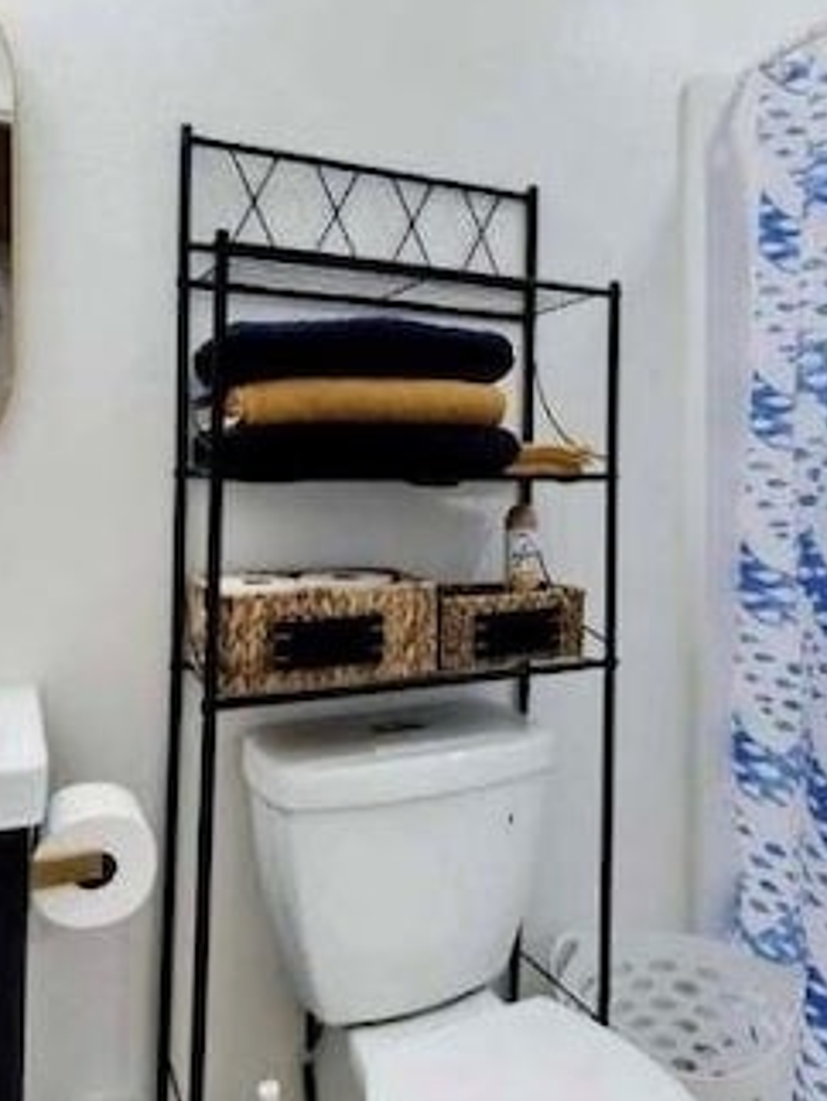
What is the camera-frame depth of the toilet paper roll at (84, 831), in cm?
111.5
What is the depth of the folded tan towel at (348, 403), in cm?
116.7
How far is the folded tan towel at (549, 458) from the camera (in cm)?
138.5
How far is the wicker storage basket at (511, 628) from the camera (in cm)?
133.1
